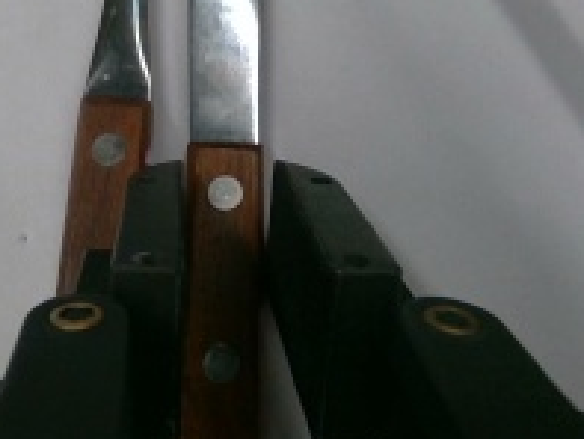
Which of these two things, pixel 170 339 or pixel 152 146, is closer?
pixel 170 339

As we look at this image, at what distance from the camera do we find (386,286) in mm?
75

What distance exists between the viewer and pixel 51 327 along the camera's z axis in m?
0.064

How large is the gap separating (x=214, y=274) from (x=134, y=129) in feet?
0.081

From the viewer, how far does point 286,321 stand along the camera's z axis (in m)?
0.088

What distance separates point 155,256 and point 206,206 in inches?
0.90

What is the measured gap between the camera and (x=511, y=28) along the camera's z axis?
0.428 feet

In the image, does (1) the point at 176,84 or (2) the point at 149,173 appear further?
(1) the point at 176,84

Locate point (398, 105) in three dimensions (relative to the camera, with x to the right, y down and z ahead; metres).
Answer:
(0.019, -0.021, 0.124)

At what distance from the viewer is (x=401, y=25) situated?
12.8 cm

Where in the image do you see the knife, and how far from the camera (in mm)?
(223,78), 100 mm

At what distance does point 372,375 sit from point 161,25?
76 millimetres

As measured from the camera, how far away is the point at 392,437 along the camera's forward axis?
76mm

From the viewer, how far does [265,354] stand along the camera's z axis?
96mm

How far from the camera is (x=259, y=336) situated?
0.094 m

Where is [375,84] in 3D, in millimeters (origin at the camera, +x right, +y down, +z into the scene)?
(15, -25, 125)

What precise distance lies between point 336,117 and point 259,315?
4.5 cm

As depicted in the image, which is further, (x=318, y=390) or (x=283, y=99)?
(x=283, y=99)
